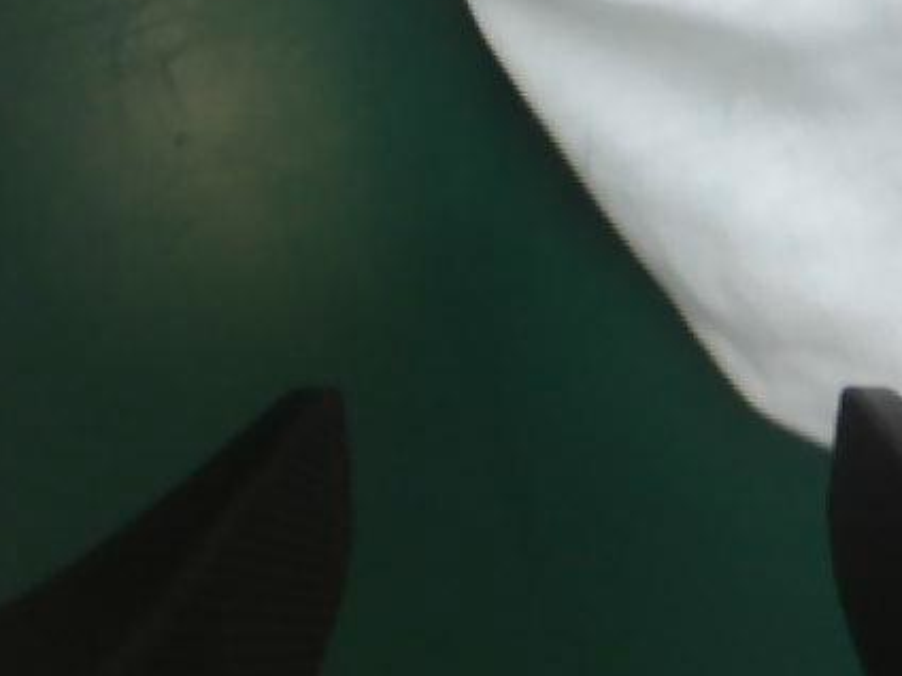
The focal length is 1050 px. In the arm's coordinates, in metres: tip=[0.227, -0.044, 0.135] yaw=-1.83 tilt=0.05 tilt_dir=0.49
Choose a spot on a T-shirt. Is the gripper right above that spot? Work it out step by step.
T-shirt: at (894, 47)
Going straight down, the gripper lands at: (605, 255)
Error right in the image ≈ 0.046 m
Error up in the image ≈ 0.035 m
Image right, in the arm's axes = (cos(yaw), sin(yaw)) = (cos(-1.83), sin(-1.83)) = (-0.256, -0.967)
Image up, in the arm's axes = (-sin(yaw), cos(yaw)) = (0.967, -0.256)
Move = error right × image right + error up × image up = 0.046 × (-0.256, -0.967) + 0.035 × (0.967, -0.256) = (0.022, -0.053) m
Target = tip + move = (0.227, -0.044) + (0.022, -0.053) = (0.249, -0.097) m
Length of the move = √(0.022² + (-0.053)²) = 0.057 m
Lined up (within 0.02 m)? 0.057 ≥ 0.02, so no
